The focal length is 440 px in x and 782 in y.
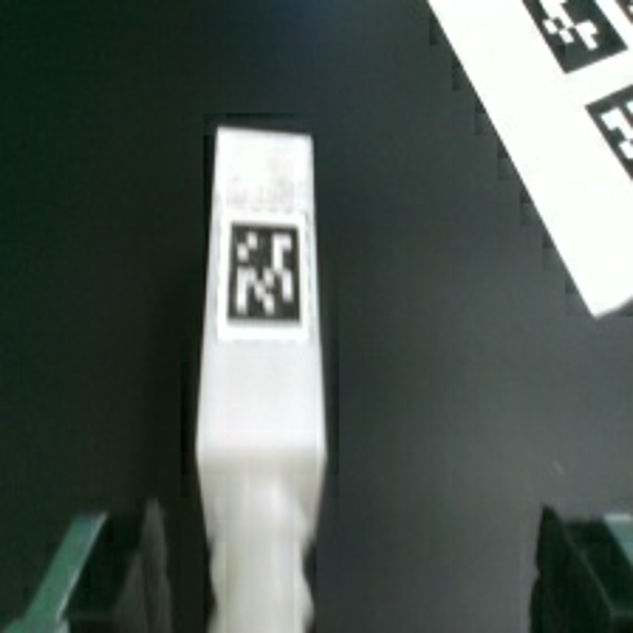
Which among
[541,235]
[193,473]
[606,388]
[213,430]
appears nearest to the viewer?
[213,430]

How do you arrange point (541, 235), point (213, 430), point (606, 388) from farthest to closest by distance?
point (541, 235)
point (606, 388)
point (213, 430)

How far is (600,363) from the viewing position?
0.539 feet

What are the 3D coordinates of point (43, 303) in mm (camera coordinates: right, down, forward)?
(-91, -1, 147)

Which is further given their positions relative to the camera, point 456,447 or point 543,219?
point 543,219

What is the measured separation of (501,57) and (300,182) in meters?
0.142

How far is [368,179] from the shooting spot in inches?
7.26

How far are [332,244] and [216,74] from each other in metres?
0.072

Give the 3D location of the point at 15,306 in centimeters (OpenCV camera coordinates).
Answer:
(-10.0, -0.1, 14.6)

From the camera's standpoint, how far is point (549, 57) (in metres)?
0.229

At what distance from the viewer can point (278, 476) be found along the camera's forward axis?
105mm

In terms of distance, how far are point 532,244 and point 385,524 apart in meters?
0.096

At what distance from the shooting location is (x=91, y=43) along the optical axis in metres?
0.194

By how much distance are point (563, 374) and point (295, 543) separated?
110mm

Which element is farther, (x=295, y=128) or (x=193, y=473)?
(x=295, y=128)

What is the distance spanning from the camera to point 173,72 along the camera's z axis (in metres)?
0.194

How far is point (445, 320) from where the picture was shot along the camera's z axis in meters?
0.163

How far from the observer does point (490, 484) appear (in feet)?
0.466

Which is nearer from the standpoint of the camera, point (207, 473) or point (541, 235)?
point (207, 473)

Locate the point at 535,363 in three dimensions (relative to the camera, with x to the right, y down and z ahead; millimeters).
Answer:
(77, 10, 161)

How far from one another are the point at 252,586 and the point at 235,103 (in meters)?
0.128

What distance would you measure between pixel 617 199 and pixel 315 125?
134 millimetres

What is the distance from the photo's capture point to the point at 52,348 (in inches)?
5.58
